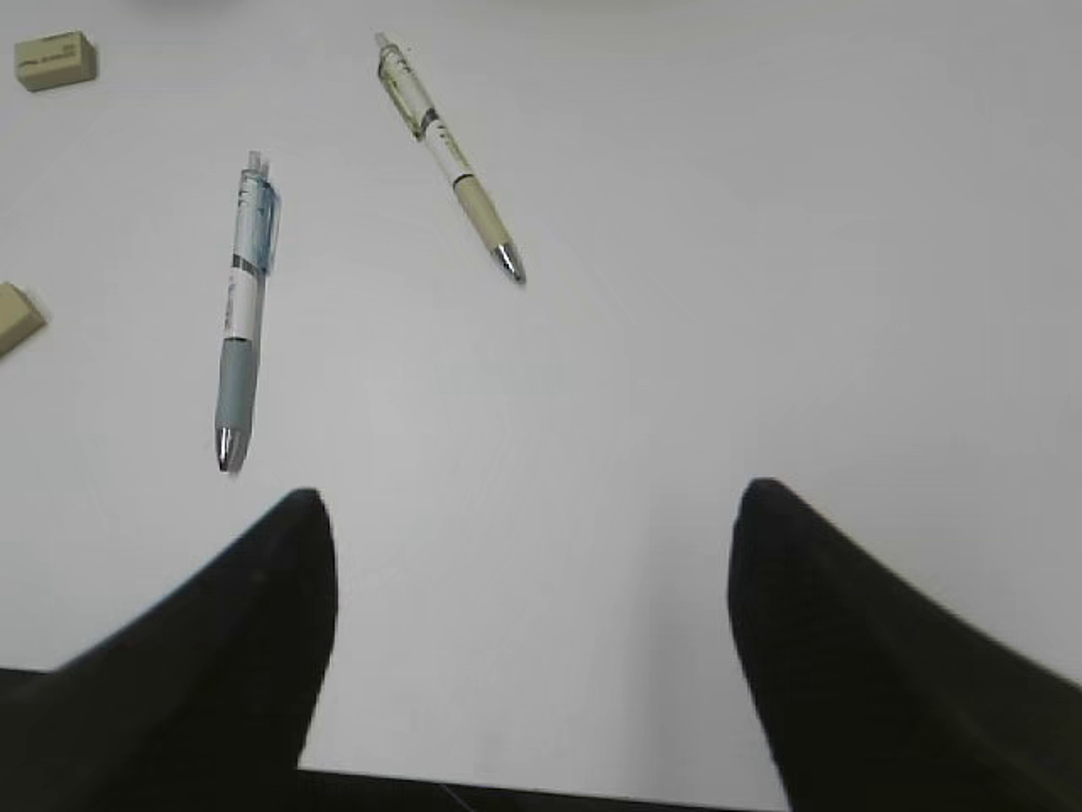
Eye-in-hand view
If a scanner read the photo column by column starting from the right, which would it reach first: the eraser located at 54,60 or the pen located at 399,80?
the pen
With x increasing rightward in the image, would sorting the list [the eraser located at 54,60, the pen located at 399,80] by ascending x leave it unchanged?
yes
